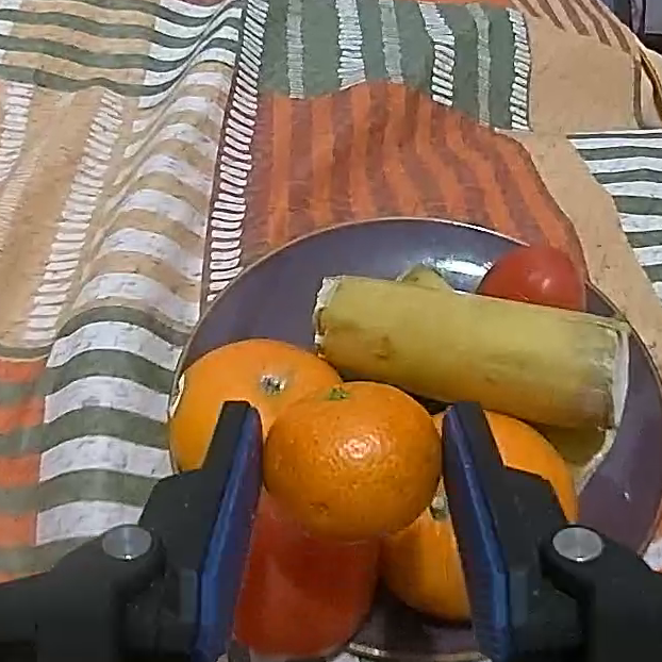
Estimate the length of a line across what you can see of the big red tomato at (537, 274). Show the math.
Actual size ≈ 3.9 cm
Opposite edges: (490, 267), (583, 282)
Size in pixels = sqrt((583 - 490)^2 + (282 - 267)^2) = 94 px
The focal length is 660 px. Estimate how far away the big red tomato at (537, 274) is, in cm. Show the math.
Distance = focal length * actual size / size in pixels = 660 * 3.9 / 94 = 27.4 cm
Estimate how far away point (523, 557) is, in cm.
7.5
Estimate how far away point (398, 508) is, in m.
0.107
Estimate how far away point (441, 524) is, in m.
0.171
